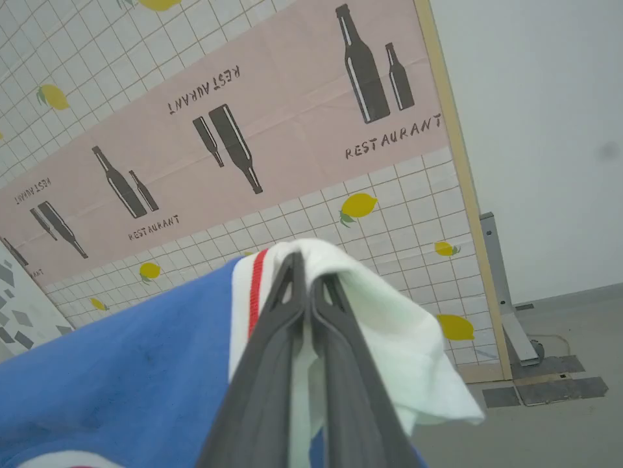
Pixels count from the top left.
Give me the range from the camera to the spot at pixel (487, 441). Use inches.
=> The spot at pixel (487, 441) sits about 27.2 inches away.
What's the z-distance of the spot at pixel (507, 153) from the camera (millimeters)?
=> About 720 millimeters.
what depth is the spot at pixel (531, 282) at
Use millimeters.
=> Looks like 858 millimeters.
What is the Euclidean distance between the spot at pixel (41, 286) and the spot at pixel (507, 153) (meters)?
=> My estimate is 1.385 meters.
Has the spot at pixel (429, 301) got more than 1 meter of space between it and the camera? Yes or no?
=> No
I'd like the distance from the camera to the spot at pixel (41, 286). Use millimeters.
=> Looks like 987 millimeters.
